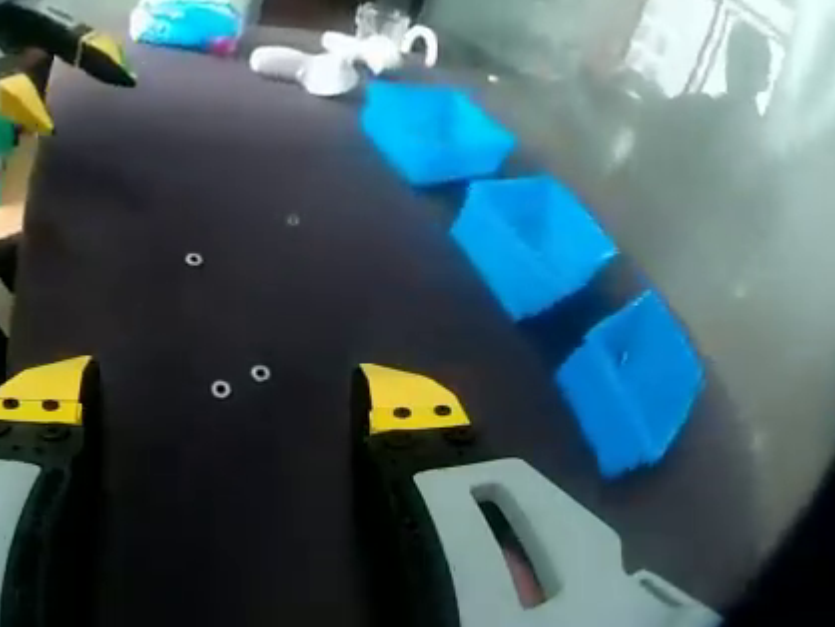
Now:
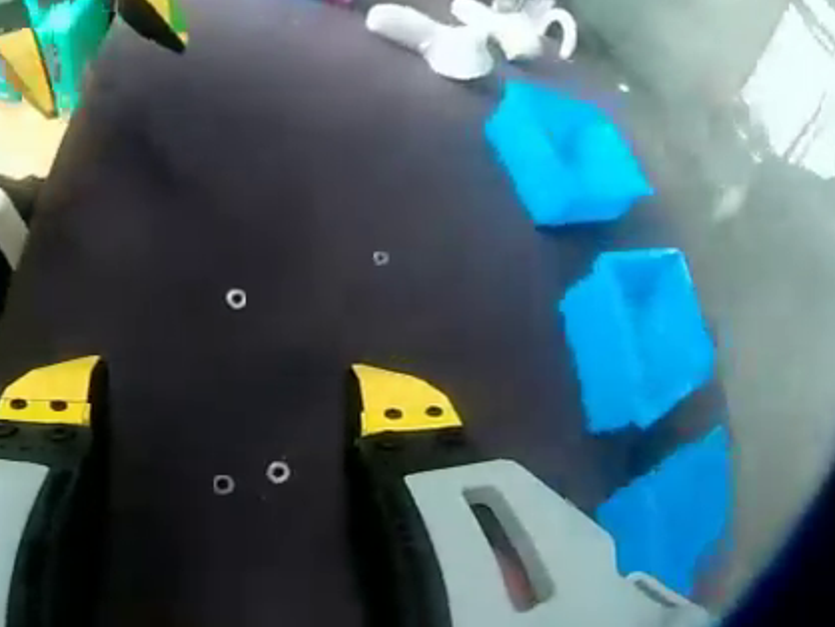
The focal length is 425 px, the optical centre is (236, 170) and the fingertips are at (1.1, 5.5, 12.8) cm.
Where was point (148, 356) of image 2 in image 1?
[131, 352]
